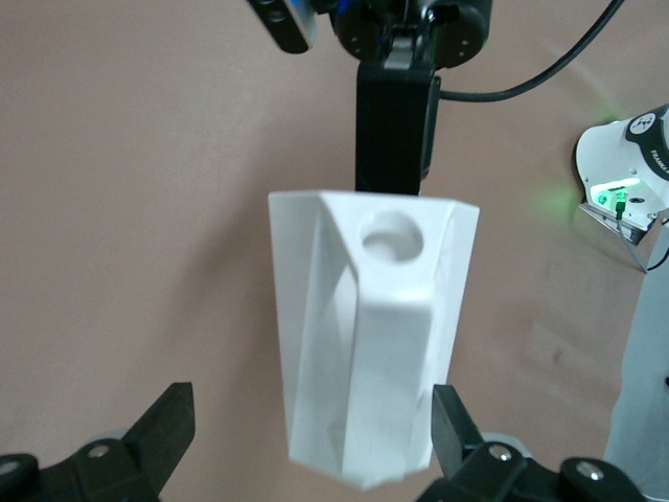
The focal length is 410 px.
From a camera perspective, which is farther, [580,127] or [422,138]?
[580,127]

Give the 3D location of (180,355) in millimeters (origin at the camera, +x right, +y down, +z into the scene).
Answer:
(-192, 122, 493)

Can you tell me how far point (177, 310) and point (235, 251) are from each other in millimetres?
102

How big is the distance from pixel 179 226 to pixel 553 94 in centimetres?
69.5

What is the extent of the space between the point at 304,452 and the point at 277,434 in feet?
1.074

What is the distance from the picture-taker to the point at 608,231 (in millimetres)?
759

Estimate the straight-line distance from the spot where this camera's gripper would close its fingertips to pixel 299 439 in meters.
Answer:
0.073

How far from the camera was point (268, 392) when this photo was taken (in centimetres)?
52.3

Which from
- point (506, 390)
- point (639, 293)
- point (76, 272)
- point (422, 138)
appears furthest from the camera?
point (639, 293)

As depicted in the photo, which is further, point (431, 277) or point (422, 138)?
point (422, 138)

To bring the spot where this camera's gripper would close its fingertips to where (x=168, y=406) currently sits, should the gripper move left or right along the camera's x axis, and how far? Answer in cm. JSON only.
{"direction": "left", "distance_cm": 4.4}

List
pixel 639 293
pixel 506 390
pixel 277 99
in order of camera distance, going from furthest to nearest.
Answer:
1. pixel 639 293
2. pixel 506 390
3. pixel 277 99

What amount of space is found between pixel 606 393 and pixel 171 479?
719 millimetres

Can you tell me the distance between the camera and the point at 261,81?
56.2cm

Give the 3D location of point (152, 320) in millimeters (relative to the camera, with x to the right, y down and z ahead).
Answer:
(-224, 78, 487)

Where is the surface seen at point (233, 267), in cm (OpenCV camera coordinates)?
(-13.5, 1.5, 52.5)

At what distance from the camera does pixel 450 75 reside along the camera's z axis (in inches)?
26.07

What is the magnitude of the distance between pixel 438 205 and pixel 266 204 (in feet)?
1.259

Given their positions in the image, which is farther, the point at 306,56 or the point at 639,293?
the point at 639,293

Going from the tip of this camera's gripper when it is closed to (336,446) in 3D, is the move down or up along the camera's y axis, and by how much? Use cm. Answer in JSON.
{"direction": "down", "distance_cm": 3.4}

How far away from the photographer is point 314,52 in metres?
0.592

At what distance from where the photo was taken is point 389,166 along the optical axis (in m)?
0.216

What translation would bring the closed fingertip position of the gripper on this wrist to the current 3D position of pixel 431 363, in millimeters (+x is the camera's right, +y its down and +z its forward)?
(52, -14, 16)

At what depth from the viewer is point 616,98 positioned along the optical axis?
31.53 inches

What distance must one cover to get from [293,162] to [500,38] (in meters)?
0.454

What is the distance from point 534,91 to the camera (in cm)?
72.9

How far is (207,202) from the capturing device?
0.521 meters
